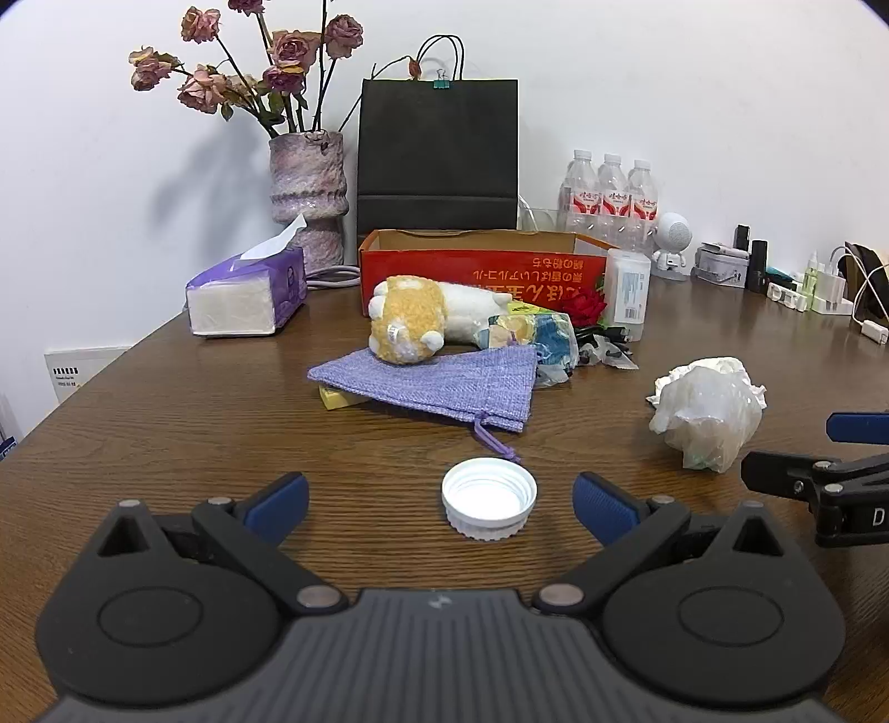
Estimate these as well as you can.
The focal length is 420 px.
Query: How do the tissue pack and the yellow-and-white plush toy compare, which is closer to the camera?
[A] the yellow-and-white plush toy
[B] the tissue pack
Result: A
Query: How do the open red cardboard box and the black paper bag compare, which is closer to the camera?
[A] the black paper bag
[B] the open red cardboard box
Result: B
Query: How do the white bottle cap and the purple cloth pouch compare, which is closer to the camera?
[A] the white bottle cap
[B] the purple cloth pouch
Result: A
Query: Please work out how wide the white bottle cap is.
[A] 1.6 in
[B] 3.4 in
Result: A
